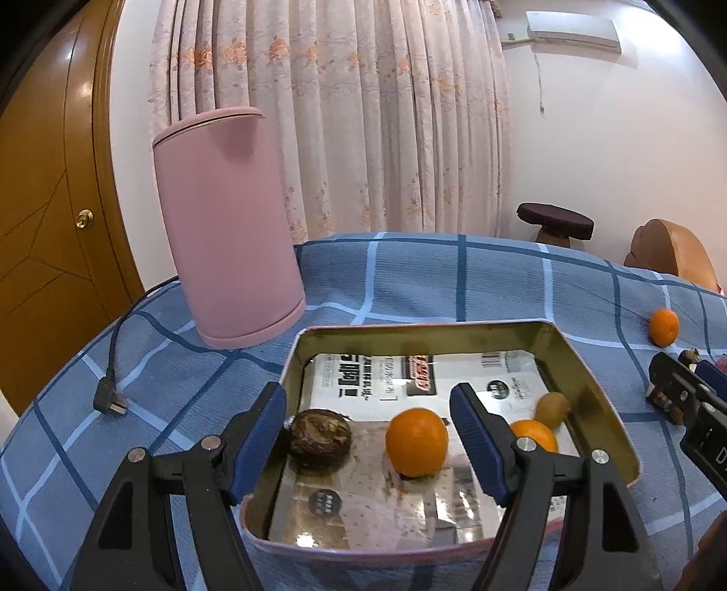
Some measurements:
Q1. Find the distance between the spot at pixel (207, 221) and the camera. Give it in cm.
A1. Maybe 20.3 cm.

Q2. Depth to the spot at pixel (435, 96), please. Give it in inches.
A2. That's 45.0 in.

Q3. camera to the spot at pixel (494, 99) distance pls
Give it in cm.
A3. Estimated at 151.0 cm.

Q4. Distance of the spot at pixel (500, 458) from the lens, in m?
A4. Somewhere near 0.067 m.

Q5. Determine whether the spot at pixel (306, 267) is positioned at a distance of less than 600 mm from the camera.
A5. Yep.

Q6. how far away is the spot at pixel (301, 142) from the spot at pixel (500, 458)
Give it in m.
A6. Around 1.078 m, point to point.

